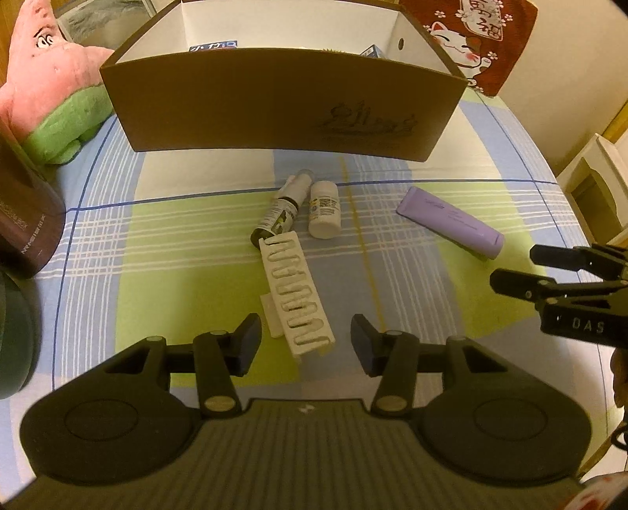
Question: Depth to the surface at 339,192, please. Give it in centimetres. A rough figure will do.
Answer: Roughly 28 cm from the viewpoint.

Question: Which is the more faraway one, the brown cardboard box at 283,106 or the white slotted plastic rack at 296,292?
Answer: It would be the brown cardboard box.

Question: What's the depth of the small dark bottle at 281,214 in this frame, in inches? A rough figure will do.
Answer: Its depth is about 9 in.

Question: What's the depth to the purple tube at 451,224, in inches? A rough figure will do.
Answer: The camera is 10 in from the purple tube at 451,224.

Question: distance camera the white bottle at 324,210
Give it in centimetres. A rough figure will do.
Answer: Close to 24 cm.

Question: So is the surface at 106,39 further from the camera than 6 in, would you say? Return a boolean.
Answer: true

